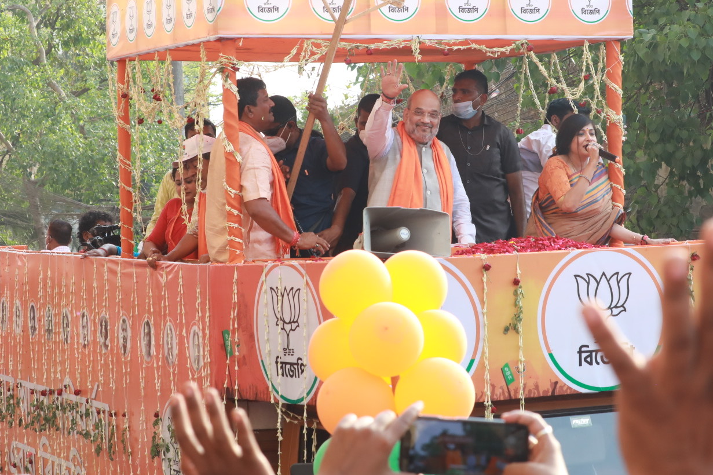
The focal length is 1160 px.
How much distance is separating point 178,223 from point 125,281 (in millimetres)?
747

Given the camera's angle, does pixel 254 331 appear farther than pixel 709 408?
Yes

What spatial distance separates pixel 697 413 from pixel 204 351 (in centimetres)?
529

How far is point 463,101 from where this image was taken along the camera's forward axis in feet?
27.1

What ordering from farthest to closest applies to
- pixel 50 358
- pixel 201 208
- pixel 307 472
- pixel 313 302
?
pixel 50 358 → pixel 201 208 → pixel 313 302 → pixel 307 472

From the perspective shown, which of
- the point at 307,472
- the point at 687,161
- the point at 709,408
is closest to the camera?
the point at 709,408

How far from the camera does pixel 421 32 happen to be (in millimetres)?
7288

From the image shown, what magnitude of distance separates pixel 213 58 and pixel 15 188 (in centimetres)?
2200

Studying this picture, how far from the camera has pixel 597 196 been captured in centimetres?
752

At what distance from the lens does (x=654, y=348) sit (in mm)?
6154

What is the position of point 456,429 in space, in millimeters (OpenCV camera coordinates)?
(185, 356, 2147)

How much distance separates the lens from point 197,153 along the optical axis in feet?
26.0

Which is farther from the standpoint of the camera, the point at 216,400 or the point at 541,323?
the point at 541,323

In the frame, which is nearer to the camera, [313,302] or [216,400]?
[216,400]

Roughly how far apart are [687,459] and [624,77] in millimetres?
10940

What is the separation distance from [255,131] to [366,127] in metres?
0.76

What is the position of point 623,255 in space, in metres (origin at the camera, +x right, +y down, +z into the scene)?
(1.44, 0.10, 6.17)

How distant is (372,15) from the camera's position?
7.22 meters

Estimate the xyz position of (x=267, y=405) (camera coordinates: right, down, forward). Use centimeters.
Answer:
(-47, 90, 627)

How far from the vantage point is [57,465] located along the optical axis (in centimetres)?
899

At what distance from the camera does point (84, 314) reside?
336 inches

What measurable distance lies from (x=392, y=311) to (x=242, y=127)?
3.17 meters

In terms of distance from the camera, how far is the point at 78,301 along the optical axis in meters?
8.70
